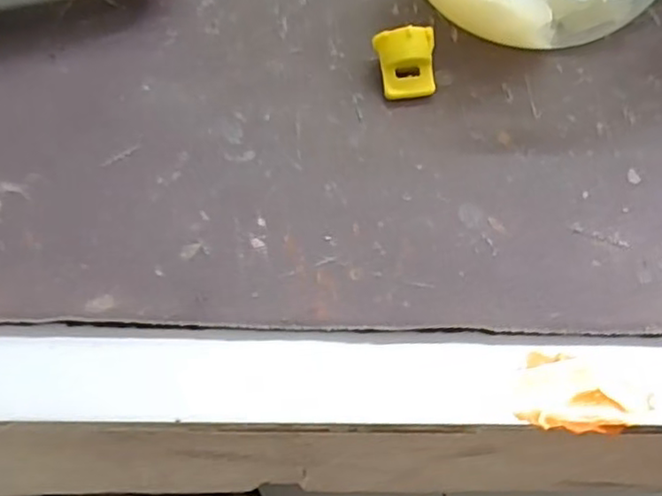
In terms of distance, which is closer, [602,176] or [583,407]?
[583,407]

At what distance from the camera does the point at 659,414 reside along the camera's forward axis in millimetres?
164

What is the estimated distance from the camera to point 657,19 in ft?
0.765

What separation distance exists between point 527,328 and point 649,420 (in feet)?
0.118

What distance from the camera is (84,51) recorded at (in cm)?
21.1

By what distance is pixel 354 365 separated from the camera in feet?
0.541

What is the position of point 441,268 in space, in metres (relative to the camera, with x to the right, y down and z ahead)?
(0.029, 0.006, 0.178)

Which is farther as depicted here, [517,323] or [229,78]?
[229,78]

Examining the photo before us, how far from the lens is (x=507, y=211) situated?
189 mm

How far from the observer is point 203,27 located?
0.219 m

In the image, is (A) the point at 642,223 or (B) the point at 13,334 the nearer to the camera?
(B) the point at 13,334

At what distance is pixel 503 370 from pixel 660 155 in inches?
3.52

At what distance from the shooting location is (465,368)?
0.166m

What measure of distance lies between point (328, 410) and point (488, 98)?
4.39 inches

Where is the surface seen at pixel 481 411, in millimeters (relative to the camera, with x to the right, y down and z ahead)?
(36, 40, 162)

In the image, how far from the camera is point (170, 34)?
0.216 meters

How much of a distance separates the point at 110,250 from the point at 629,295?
13.8 cm

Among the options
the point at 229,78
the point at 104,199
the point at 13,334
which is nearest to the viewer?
the point at 13,334

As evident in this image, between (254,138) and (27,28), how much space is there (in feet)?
0.280

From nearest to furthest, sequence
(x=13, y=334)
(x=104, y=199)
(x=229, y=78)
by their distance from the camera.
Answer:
(x=13, y=334)
(x=104, y=199)
(x=229, y=78)

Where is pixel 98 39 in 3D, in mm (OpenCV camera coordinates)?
(-75, -67, 214)

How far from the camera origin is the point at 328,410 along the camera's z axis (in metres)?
0.161
